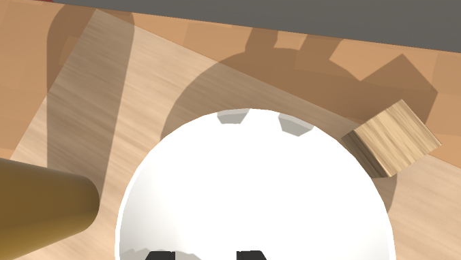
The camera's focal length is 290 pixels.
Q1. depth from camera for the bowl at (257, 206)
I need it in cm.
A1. Around 21.5 cm.

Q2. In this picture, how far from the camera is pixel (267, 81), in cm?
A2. The depth is 23.6 cm.

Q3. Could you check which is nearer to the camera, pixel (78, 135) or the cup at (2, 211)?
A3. The cup at (2, 211) is the nearer one.

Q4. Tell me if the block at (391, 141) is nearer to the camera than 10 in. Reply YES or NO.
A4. YES

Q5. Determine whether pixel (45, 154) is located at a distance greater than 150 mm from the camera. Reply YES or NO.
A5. YES

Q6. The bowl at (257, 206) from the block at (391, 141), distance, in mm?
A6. Approximately 96 mm.

